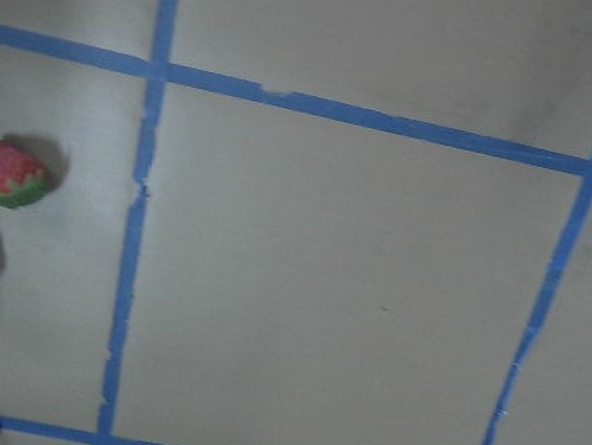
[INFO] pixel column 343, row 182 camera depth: 36 cm
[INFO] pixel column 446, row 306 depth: 38 cm
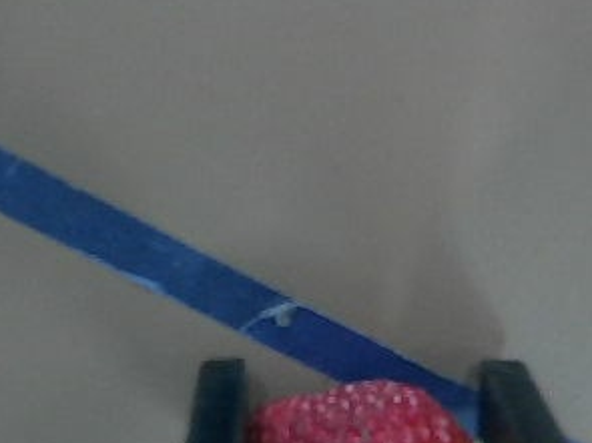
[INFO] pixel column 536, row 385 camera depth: 14 cm
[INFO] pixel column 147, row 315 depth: 15 cm
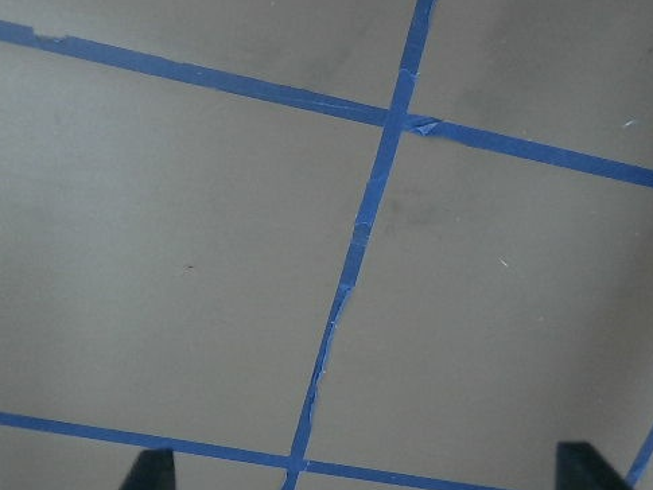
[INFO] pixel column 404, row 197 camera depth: 35 cm
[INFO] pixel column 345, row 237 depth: 36 cm
